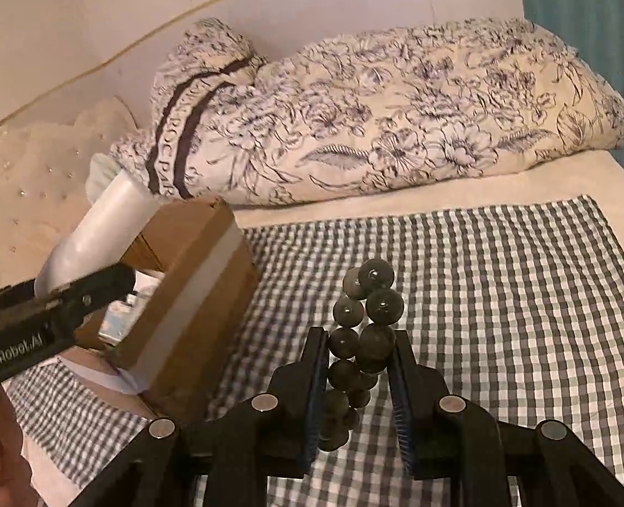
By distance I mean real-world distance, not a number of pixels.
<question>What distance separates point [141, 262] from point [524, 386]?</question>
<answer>approximately 0.598 m</answer>
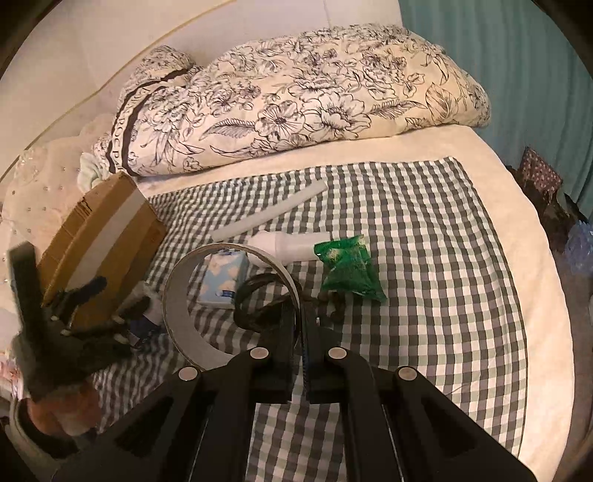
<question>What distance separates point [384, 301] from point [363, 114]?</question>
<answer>approximately 0.367 m</answer>
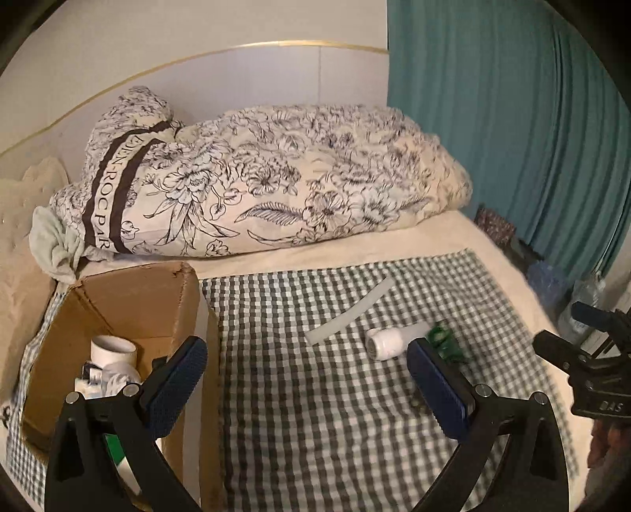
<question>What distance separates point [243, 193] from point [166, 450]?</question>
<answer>approximately 0.442 m</answer>
